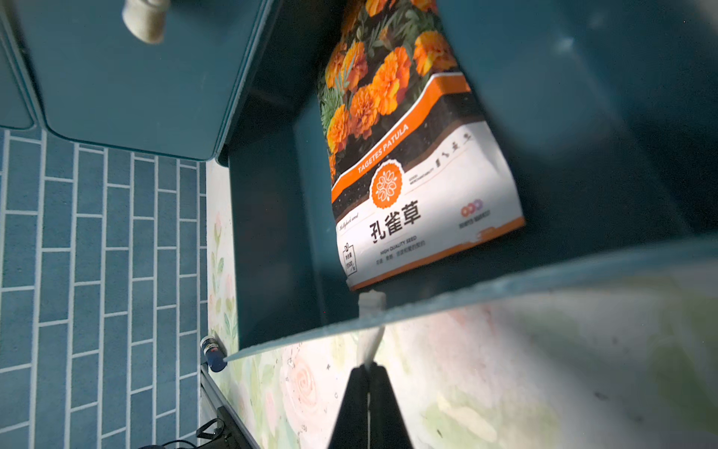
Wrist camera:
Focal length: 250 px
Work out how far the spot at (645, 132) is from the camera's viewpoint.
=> Looks like 73 millimeters.
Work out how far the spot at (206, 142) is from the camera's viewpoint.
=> Looks like 159 millimeters.
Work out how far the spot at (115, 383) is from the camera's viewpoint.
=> Looks like 520 millimeters.
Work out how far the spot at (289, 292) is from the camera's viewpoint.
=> Looks like 175 millimeters.
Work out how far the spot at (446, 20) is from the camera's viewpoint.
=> Looks like 117 millimeters.
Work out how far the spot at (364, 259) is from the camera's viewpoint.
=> Looks like 143 millimeters.
